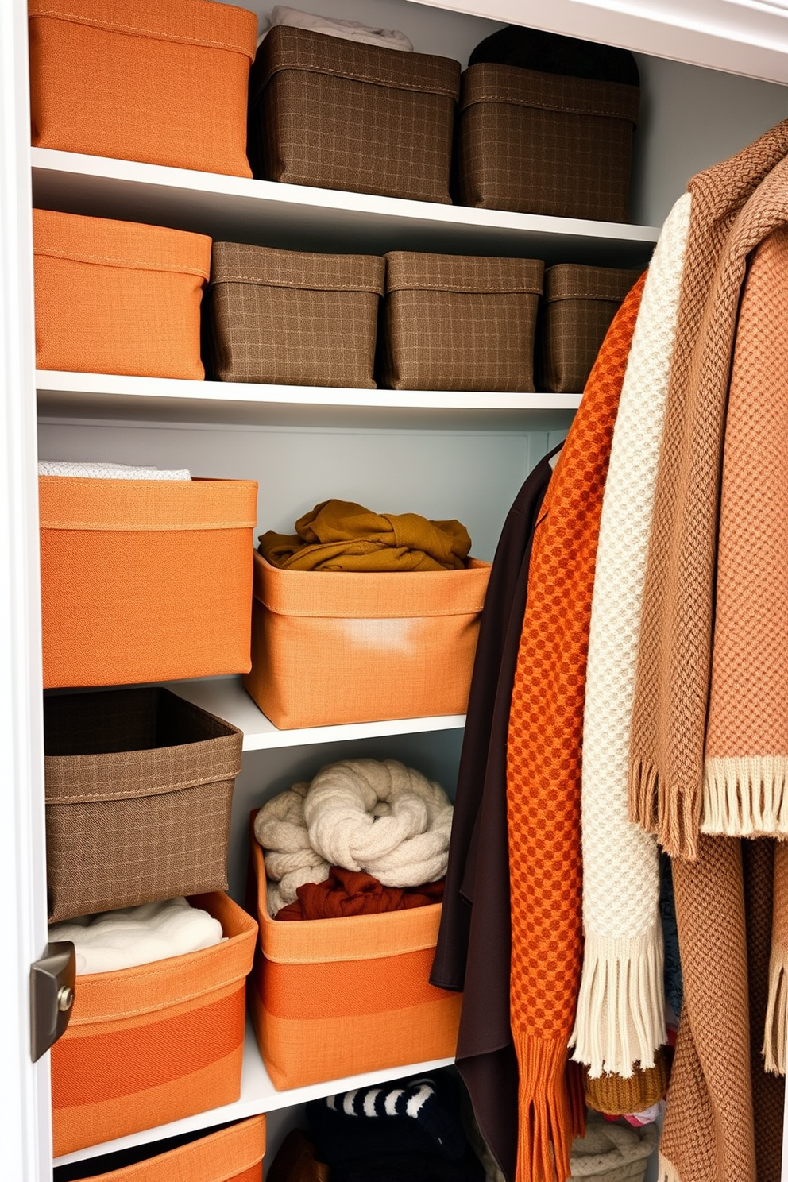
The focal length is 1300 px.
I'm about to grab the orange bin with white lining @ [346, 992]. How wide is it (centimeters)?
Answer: 28.1cm wide.
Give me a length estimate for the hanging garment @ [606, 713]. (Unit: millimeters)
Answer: I'd put the hanging garment @ [606, 713] at 1028mm.
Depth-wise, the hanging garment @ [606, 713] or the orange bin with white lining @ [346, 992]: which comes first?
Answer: Going with the hanging garment.
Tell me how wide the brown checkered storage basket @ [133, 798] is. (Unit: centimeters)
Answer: 27.4cm or so.
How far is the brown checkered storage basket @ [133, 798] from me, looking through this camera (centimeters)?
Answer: I'd estimate 155.0cm.
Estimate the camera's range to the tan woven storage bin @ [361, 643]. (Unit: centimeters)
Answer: The camera is 172.7cm from the tan woven storage bin @ [361, 643].
